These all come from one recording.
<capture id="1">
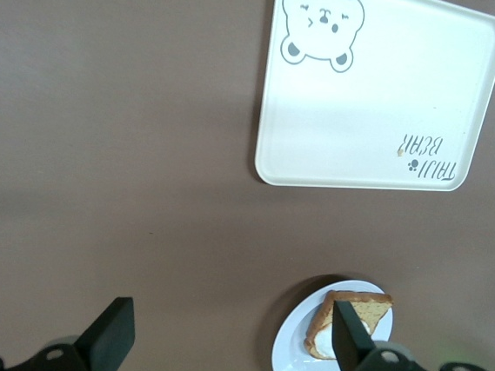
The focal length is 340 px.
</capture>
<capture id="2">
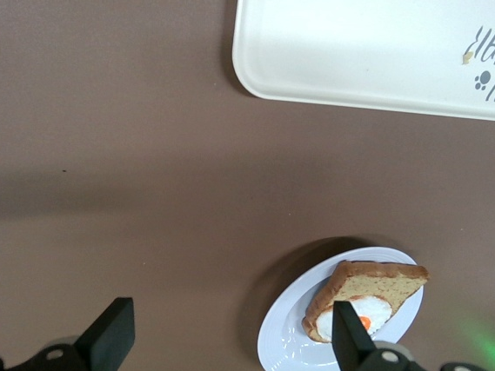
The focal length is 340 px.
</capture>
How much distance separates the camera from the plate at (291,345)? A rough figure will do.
The plate at (291,345) sits about 41 centimeters away.
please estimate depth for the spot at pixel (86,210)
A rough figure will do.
The camera is 29 centimeters from the spot at pixel (86,210).
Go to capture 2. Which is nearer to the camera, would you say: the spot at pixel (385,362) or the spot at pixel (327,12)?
The spot at pixel (385,362), by the look of it.
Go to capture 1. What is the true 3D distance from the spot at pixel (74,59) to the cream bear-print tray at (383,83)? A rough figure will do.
Around 39 centimeters, point to point.
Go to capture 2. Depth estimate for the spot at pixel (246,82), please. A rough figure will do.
Its depth is about 27 centimeters.
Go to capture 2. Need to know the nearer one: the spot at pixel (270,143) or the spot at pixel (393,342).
The spot at pixel (270,143) is nearer the lens.
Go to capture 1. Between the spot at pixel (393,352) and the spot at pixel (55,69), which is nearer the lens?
I'd say the spot at pixel (393,352).
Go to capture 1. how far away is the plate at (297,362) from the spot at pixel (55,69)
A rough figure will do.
They're about 53 centimeters apart.
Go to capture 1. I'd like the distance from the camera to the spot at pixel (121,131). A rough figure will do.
38 centimeters, roughly.
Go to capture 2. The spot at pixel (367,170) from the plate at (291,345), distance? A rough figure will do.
Around 23 centimeters, point to point.
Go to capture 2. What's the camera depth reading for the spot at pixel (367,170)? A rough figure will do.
The camera is 35 centimeters from the spot at pixel (367,170).
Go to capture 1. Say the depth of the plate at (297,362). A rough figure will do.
About 54 centimeters.
